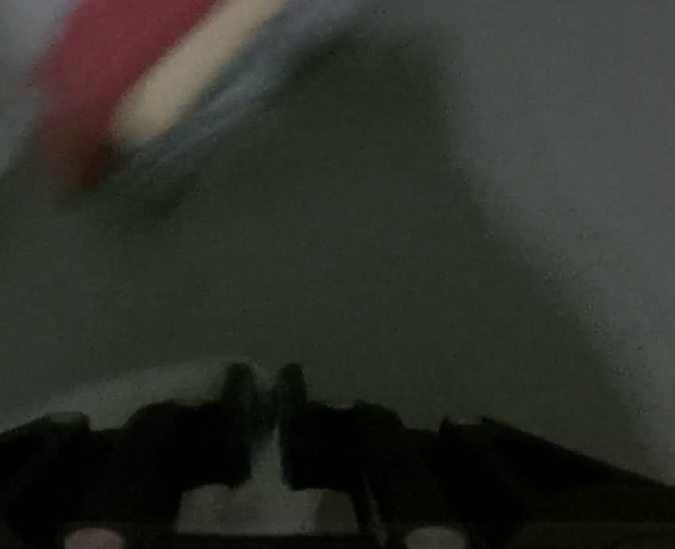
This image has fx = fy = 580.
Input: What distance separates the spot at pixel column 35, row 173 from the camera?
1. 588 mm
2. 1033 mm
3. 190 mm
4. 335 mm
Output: 1. 588 mm
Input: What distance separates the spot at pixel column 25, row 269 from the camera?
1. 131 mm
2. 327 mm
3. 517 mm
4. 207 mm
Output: 3. 517 mm
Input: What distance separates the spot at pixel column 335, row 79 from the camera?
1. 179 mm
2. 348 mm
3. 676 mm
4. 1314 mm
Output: 2. 348 mm
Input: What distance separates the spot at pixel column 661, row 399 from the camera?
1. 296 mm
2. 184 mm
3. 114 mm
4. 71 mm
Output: 2. 184 mm
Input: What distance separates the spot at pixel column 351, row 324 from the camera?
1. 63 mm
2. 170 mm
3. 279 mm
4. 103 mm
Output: 3. 279 mm
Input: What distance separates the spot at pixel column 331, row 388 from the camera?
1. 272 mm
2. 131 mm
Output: 1. 272 mm
